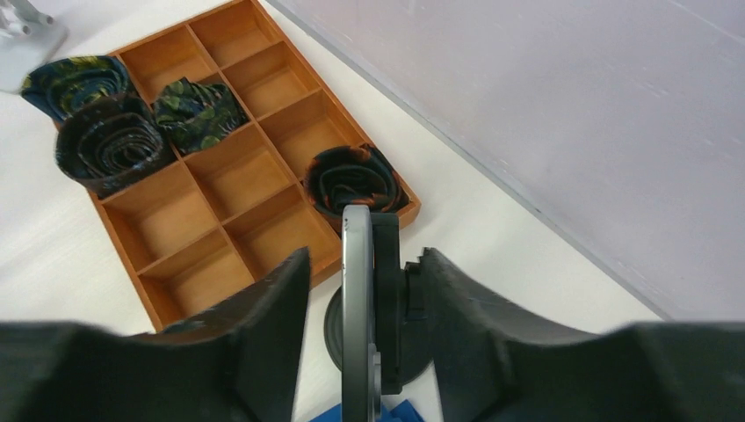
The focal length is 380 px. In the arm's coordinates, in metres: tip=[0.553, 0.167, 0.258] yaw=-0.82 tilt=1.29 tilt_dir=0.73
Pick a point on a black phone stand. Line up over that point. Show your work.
Black phone stand: at (387, 291)
Where the gripper would land: (351, 326)
Error right in the image ~ 0.008 m
Error up in the image ~ -0.015 m, ignoring height (the point only appears above the landing spot because of the viewpoint)
Image right, in the arm's axes = (cos(yaw), sin(yaw)) = (cos(-0.82), sin(-0.82)) = (0.682, -0.731)
Image up, in the arm's axes = (-sin(yaw), cos(yaw)) = (0.731, 0.682)
Move = error right * image right + error up * image up = 0.008 * (0.682, -0.731) + (-0.015) * (0.731, 0.682) = (-0.006, -0.016) m
New position = tip + move = (0.553, 0.167) + (-0.006, -0.016) = (0.547, 0.151) m
Length of the move = sqrt((-0.006)**2 + (-0.016)**2) = 0.017 m
Already lined up (within 0.02 m)? 0.017 < 0.02, so yes
